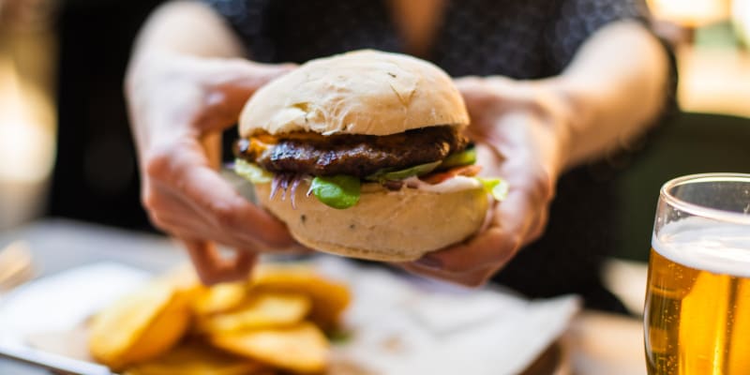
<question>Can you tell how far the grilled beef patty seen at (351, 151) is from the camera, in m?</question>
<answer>0.417 metres.</answer>
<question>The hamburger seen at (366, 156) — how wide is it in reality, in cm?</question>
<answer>11.4 centimetres.</answer>
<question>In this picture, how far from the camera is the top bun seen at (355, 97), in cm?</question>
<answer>41.3 centimetres.</answer>
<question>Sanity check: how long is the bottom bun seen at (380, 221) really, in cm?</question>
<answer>9.4 centimetres.</answer>
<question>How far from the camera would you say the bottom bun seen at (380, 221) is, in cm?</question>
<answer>42.4 centimetres.</answer>
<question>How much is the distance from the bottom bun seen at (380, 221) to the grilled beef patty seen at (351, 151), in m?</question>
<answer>0.032 metres.</answer>
